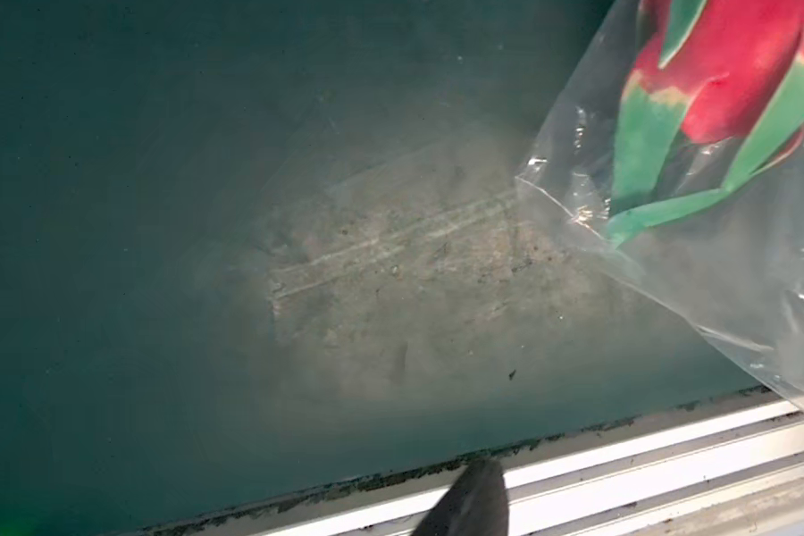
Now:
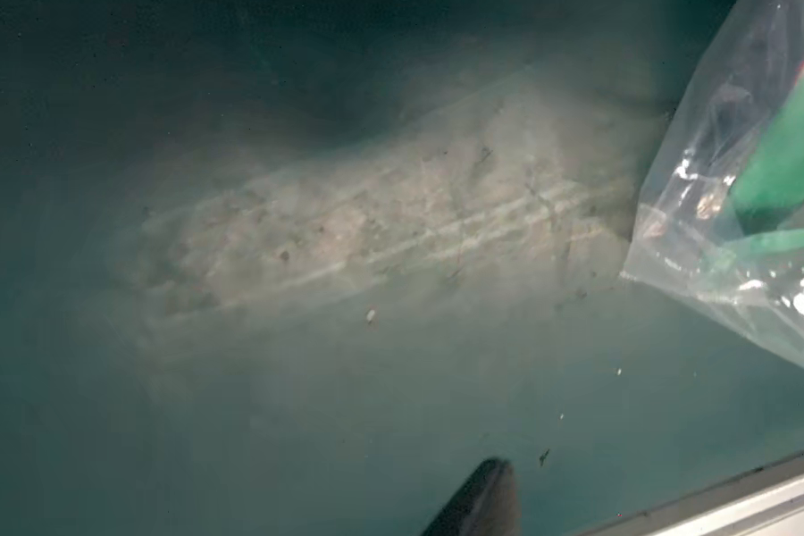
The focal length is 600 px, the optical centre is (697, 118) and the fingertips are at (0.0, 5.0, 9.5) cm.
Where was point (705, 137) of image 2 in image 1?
[588, 147]
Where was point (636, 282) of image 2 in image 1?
[567, 255]
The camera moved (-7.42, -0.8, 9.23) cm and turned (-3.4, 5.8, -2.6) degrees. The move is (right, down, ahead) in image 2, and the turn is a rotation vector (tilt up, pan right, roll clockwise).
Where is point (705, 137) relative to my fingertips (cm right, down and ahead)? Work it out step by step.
Same point in image 1: (588, 147)
Lens distortion: small
Without the rotation = (588, 147) rotated by (3.4, -5.8, 2.6) degrees = (524, 105)
Parallax in x = 524 - 705 = -181 px
Pixels from centre = 524 - 697 = -173 px
Depth = (focal length * move right - pixels from centre * move ahead) / parallax = (600 * (-7.42) - (-173) * 9.23) / (-181) = (-4452 - (-1596.79)) / (-181) = -2855.21 / (-181) = 15.8 cm
Right of the camera = (x - centre x) * depth / focal length = (705 - 697) * 15.8 / 600 = 0.2 cm
Down from the camera = (y - centre y) * depth / focal length = (137 - 118) * 15.8 / 600 = 0.5 cm
From the fingertips = (right, down, depth) - fingertips = (0.2, 0.5, 15.8) - (0.0, 5.0, 9.5) = (0.2, -4.5, 6.3) cm
Between the fingers? no
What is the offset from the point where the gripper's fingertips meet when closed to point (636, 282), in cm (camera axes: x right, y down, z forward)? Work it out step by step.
Same point in image 1: (567, 255)
Lens distortion: small
Without the rotation = (567, 255) rotated by (3.4, -5.8, 2.6) degrees = (498, 214)
Parallax in x = 498 - 636 = -138 px
Pixels from centre = 498 - 697 = -199 px
Depth = (focal length * move right - pixels from centre * move ahead) / parallax = (600 * (-7.42) - (-199) * 9.23) / (-138) = (-4452 - (-1836.77)) / (-138) = -2615.23 / (-138) = 19.0 cm
Right of the camera: about -1.9 cm
Down from the camera: about 4.8 cm
From the fingertips = (right, down, depth) - fingertips = (-1.9, 4.8, 19.0) - (0.0, 5.0, 9.5) = (-1.9, -0.2, 9.5) cm
Between the fingers? no
